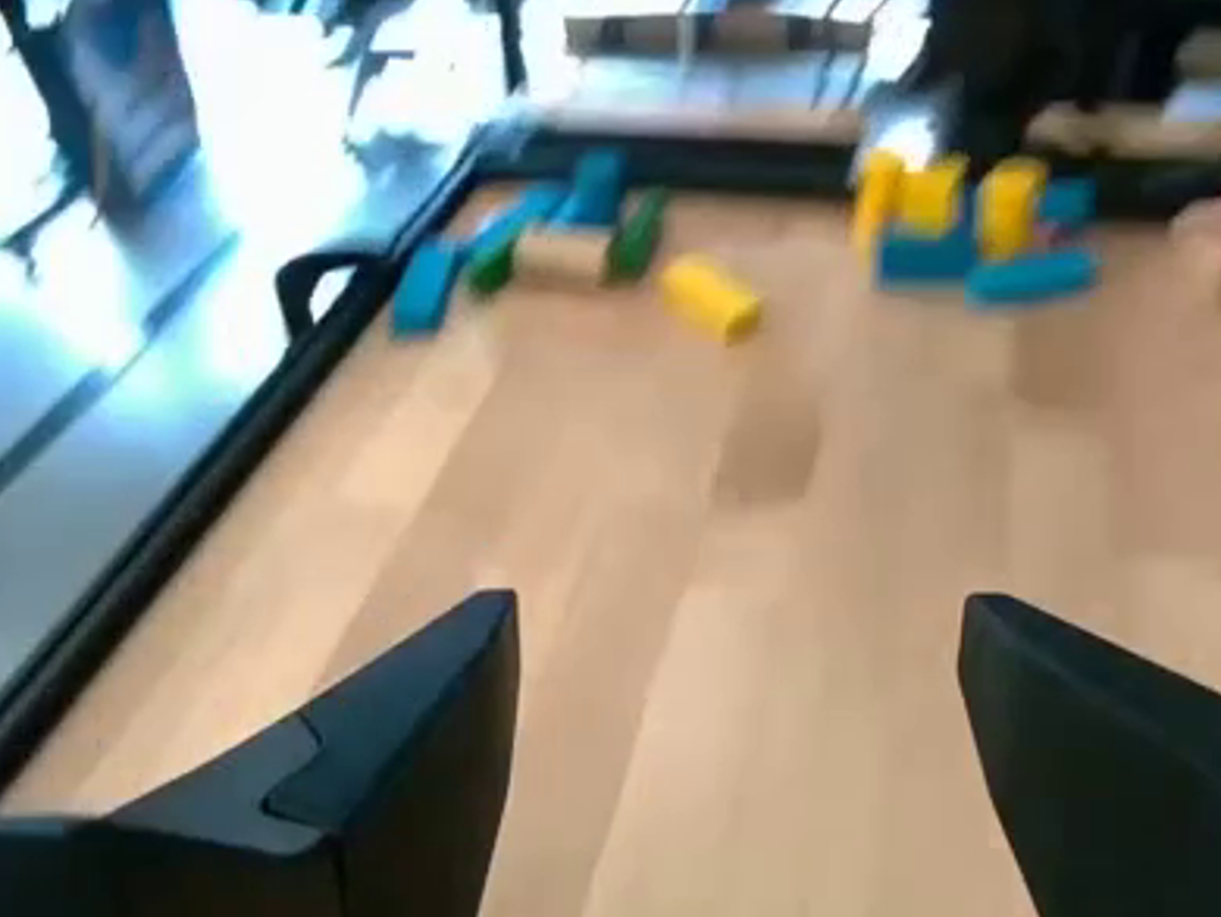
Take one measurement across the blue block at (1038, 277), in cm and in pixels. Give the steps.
Real size: about 7.4 cm
Endpoints: (967, 289), (1094, 268)
Size in pixels = sqrt((1094 - 967)^2 + (289 - 268)^2) = 129 px
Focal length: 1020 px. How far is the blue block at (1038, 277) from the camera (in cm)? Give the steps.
Depth = focal length * real size / size in pixels = 1020 * 7.4 / 129 = 58.5 cm
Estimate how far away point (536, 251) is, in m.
0.64
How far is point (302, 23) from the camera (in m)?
2.71
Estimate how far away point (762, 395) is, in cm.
54.4
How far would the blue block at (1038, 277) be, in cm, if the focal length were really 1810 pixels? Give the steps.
Depth = focal length * real size / size in pixels = 1810 * 7.4 / 129 = 103.8 cm
